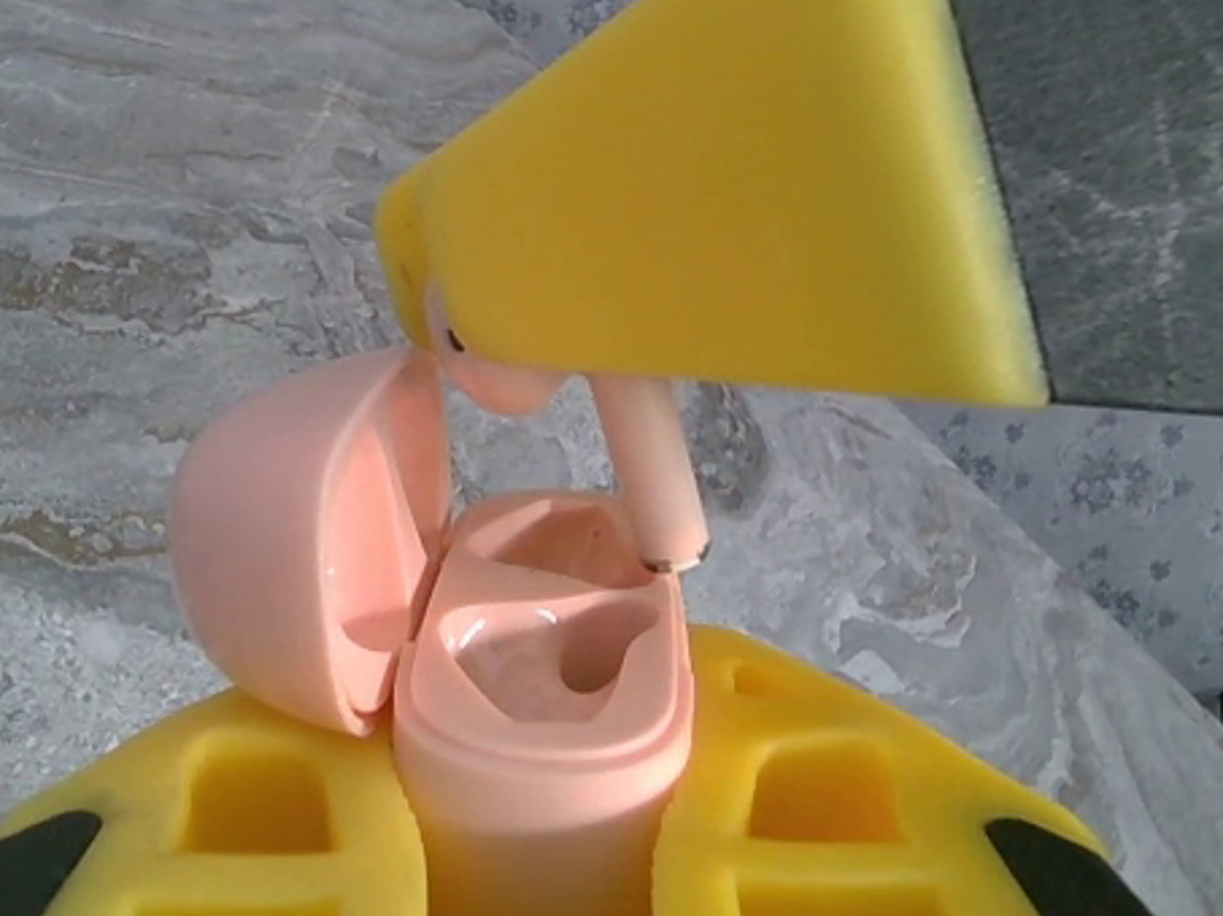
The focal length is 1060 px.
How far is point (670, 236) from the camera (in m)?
0.066
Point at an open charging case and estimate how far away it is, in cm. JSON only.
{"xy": [549, 698], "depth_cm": 7.7}
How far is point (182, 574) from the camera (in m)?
0.070
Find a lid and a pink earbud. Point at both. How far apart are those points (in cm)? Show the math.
Lid: at (306, 549), depth ≈ 6.5 cm
Pink earbud: at (657, 468), depth ≈ 8.3 cm
Gap in the image plane ≈ 2.4 cm
Depth gap = 8.3 − 6.5 = 1.8 cm
Distance = √(gap in the image plane² + depth gap²) = √(2.4² + 1.8²) = 3.0 cm
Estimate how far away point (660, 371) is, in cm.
7.0
